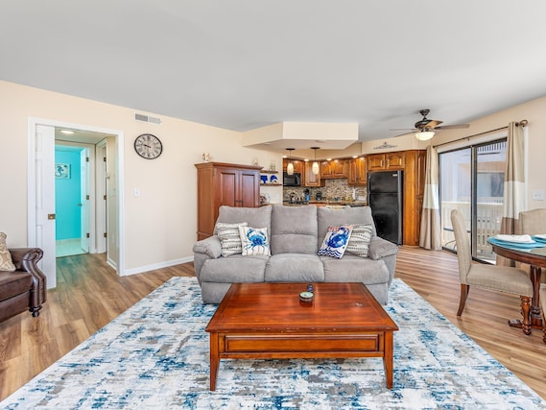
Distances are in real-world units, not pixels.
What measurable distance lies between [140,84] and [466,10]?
127 inches

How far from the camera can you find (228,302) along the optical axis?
6.39 ft

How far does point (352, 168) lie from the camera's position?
692 cm

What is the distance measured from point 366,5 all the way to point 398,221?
199 inches

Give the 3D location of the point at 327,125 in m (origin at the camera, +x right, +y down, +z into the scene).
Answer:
(1.00, -1.43, 4.75)

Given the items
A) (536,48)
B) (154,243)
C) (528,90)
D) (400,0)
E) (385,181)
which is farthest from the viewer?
(385,181)

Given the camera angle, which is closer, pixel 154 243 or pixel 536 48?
pixel 536 48

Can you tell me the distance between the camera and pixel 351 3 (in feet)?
5.70

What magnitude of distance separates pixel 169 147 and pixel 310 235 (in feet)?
9.40

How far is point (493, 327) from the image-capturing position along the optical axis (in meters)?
2.26

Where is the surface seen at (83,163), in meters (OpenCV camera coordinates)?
(-3.95, -0.87, 5.82)

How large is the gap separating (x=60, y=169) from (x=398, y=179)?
25.2ft

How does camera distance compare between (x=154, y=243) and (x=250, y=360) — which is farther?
(x=154, y=243)

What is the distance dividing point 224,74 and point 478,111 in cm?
385

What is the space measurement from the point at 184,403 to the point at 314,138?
13.7ft

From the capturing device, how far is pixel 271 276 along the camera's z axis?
2.69 m

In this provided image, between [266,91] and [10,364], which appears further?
[266,91]

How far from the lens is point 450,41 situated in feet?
7.01

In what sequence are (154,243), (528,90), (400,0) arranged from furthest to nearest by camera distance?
1. (154,243)
2. (528,90)
3. (400,0)

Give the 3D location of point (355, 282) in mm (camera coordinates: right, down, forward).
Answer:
(758, 709, 2392)

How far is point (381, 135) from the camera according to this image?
19.0 ft

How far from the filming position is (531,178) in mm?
3414

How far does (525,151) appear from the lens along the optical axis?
3.48 m
